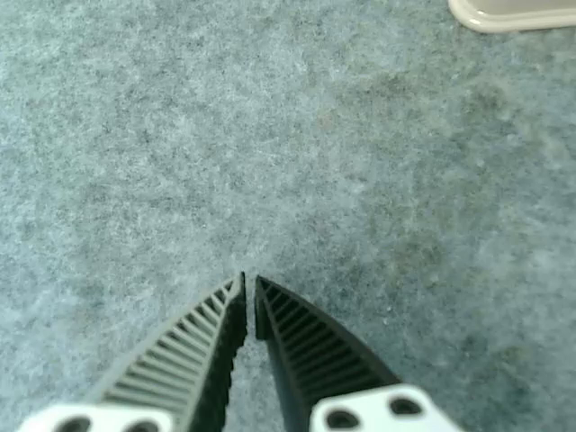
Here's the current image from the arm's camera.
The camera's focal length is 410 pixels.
**At what distance from the camera does the surface at (x=408, y=403) appear?
A: 4.4 in B: 2.9 in**
B: 2.9 in

**From this vantage point, how far off is the surface at (x=443, y=316)?
A: 11.0 in B: 15.6 in C: 7.8 in D: 5.5 in**
D: 5.5 in

**Give me the range from the camera to the surface at (x=24, y=205).
A: 1.3 in B: 3.8 in C: 2.2 in D: 6.6 in**
D: 6.6 in

**What's the depth to the surface at (x=563, y=322)?
A: 5.3 in B: 2.6 in C: 21.7 in D: 10.8 in**
A: 5.3 in

**Which is the more distant of the surface at (x=435, y=247) and the surface at (x=223, y=68)?
A: the surface at (x=223, y=68) B: the surface at (x=435, y=247)**
A: the surface at (x=223, y=68)

